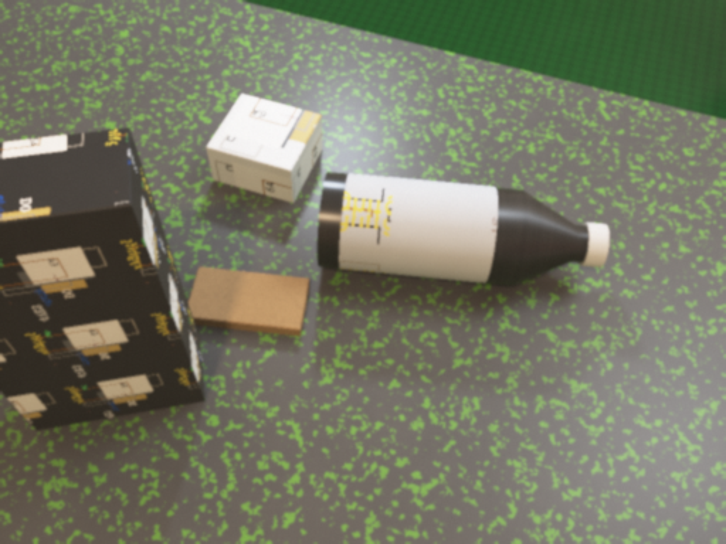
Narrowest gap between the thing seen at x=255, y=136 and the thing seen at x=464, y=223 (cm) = 3 cm
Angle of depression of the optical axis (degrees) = 55°
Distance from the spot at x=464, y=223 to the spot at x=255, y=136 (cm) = 18 cm
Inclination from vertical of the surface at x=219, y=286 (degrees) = 90°
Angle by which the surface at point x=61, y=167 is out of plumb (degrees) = 90°
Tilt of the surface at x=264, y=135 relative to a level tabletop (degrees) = 0°
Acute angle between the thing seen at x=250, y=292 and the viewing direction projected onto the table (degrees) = 86°
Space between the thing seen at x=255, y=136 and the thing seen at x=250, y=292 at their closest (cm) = 7 cm
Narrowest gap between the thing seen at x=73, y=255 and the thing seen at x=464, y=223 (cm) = 9 cm
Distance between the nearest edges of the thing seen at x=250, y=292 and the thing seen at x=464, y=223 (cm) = 1 cm
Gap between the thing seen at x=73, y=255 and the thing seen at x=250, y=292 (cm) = 1 cm
